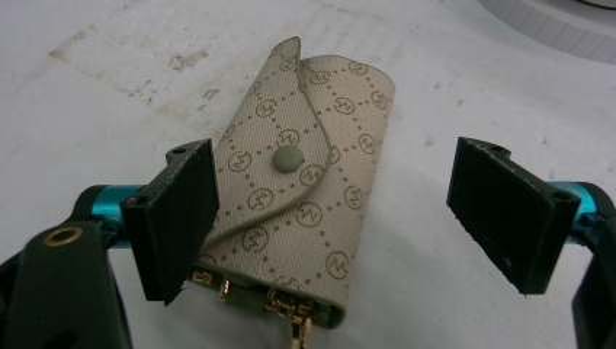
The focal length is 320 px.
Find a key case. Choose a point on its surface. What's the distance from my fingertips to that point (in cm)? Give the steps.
Where the fingertips would meet: pixel (332, 192), depth ≈ 11.2 cm
Key case: pixel (298, 150), depth ≈ 10.4 cm
Forward = object depth − fingertip depth = 10.4 − 11.2 = -0.8 cm
Right of the fingertips ≈ -1.2 cm
Down from the fingertips ≈ -1.4 cm
Straight-line distance = √(forward² + right² + down²) = √((-0.8)² + (-1.2)² + (-1.4)²) = 2.0 cm
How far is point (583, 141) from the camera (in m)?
0.15
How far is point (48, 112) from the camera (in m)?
0.15
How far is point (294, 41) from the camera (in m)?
0.14
